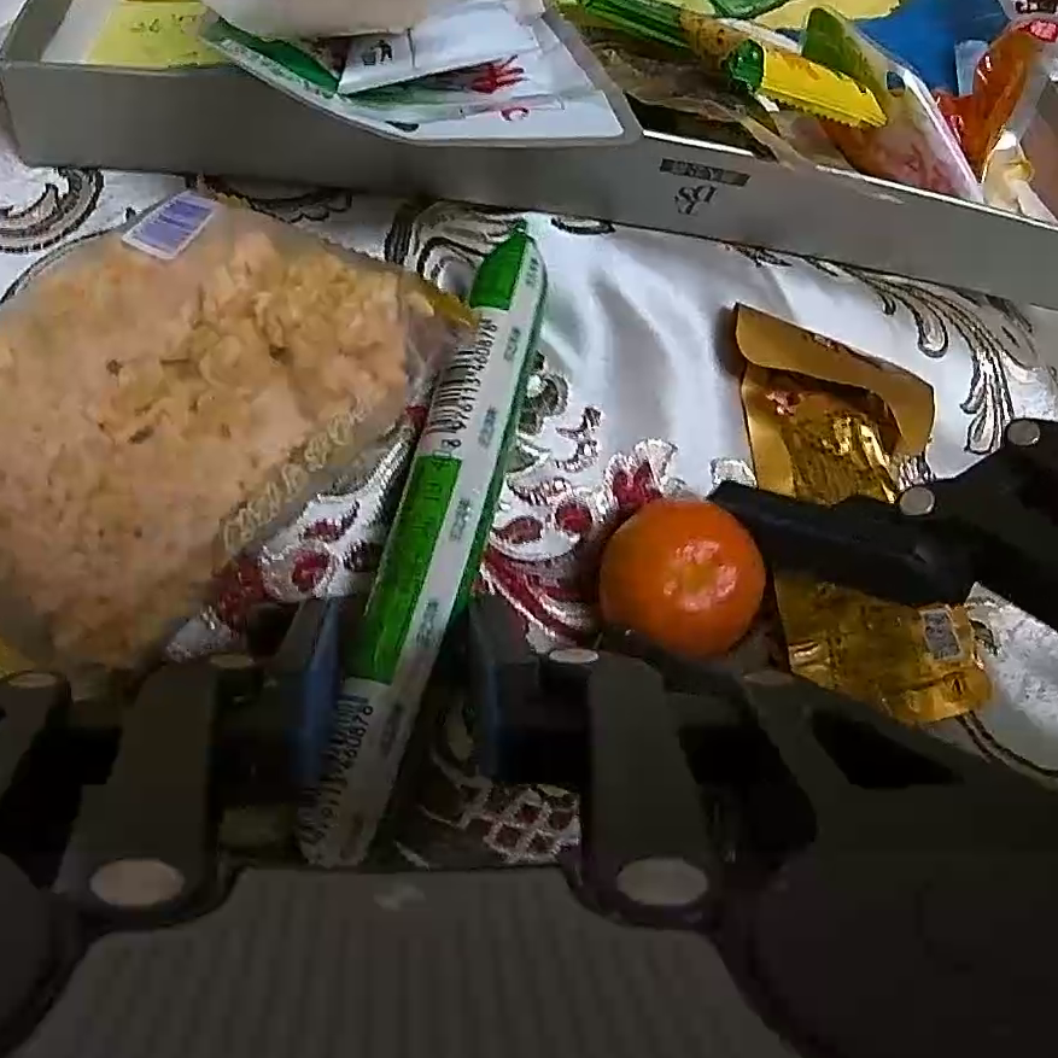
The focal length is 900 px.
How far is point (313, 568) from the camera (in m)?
0.158
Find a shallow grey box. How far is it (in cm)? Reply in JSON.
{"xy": [75, 115], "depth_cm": 21.0}
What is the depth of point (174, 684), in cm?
8.9
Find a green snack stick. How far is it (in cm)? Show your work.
Location: (450, 496)
Edges: (388, 537), (478, 567)
Apparent size = sqrt((478 - 388)^2 + (567 - 537)^2) = 95 px
Real size ≈ 1.6 cm
Distance = focal length * real size / apparent size = 900 * 1.6 / 95 = 15.2 cm
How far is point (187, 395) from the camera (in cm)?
15.1
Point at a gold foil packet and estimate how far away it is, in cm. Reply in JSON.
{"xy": [839, 420], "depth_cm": 19.7}
